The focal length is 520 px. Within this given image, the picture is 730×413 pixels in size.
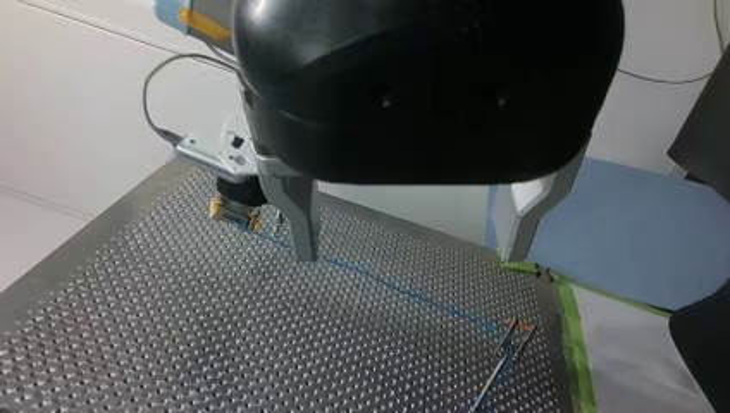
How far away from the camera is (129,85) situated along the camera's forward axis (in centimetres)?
155.4

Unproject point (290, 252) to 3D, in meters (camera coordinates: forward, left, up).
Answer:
(0.904, 0.140, -0.051)

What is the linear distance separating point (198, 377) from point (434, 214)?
3.520ft

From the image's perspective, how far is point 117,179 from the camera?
1726mm

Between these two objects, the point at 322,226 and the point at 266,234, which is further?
the point at 322,226

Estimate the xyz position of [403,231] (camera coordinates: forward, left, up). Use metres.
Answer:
(1.077, -0.068, -0.018)

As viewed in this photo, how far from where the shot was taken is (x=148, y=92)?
1.557 m

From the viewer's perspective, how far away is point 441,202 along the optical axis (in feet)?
5.203

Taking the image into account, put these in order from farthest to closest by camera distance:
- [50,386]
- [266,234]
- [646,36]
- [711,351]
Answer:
[646,36], [711,351], [266,234], [50,386]

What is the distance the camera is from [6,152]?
5.736ft

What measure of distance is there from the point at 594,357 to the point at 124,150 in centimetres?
146.7

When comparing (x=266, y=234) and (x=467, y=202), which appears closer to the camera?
(x=266, y=234)

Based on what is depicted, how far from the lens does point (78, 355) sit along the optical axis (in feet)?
2.025

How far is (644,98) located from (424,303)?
40.54 inches

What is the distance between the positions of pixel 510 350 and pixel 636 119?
1007mm

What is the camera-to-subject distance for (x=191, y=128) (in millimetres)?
1593

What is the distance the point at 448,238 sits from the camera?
1.109 metres
